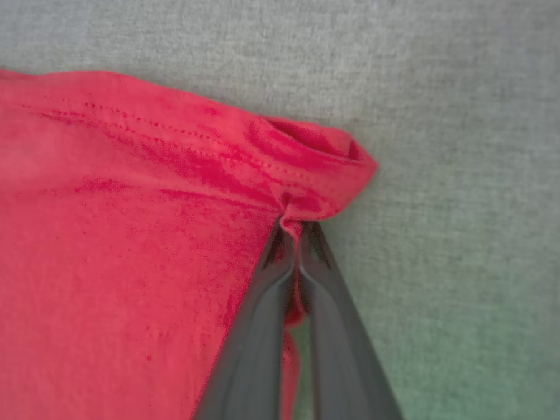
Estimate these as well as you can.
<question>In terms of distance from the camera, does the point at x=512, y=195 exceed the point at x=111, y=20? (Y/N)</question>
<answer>N</answer>
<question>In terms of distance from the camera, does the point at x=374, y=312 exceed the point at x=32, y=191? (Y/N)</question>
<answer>N</answer>
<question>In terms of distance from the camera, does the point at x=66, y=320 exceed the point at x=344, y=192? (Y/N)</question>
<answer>Y</answer>
